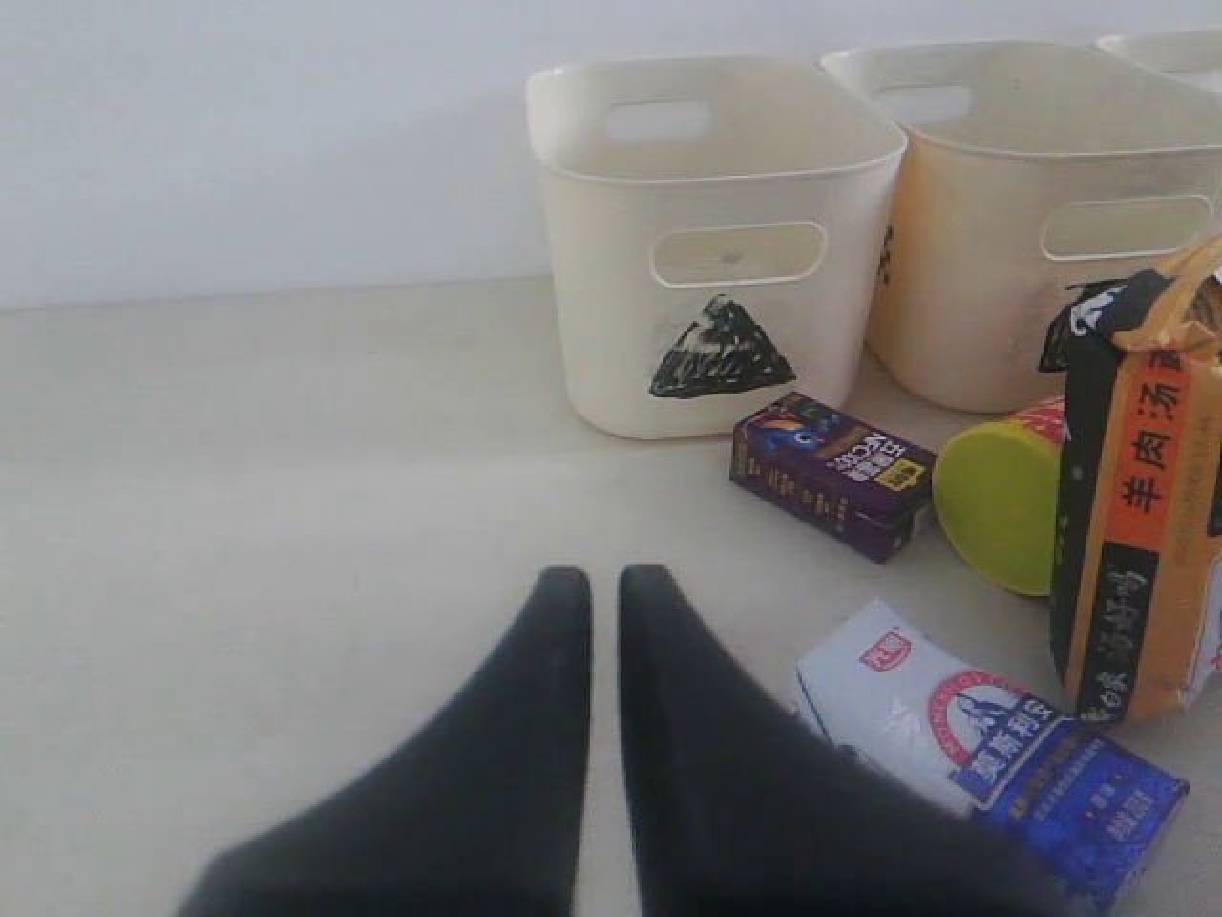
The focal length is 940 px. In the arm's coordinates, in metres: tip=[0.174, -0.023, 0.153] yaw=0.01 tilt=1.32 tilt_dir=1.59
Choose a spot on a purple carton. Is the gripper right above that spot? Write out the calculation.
Purple carton: pixel (846, 476)
Going straight down, the gripper lands: below the picture
Offset right in the picture ≈ 0.098 m
Offset up in the picture ≈ 0.233 m
Picture right, in the arm's axes = (cos(yaw), sin(yaw)) = (cos(0.01), sin(0.01)) = (1.000, 0.010)
Picture up, in the arm's axes = (-sin(yaw), cos(yaw)) = (-0.010, 1.000)
Move = offset right * picture right + offset up * picture up = 0.098 * (1.000, 0.010) + 0.233 * (-0.010, 1.000) = (0.096, 0.234) m
New position = tip + move = (0.174, -0.023) + (0.096, 0.234) = (0.270, 0.211) m
Distance to move = sqrt(0.096^2 + 0.234^2) = 0.253 m
Lined up (within 0.02 m)? 0.253 >= 0.02, so no
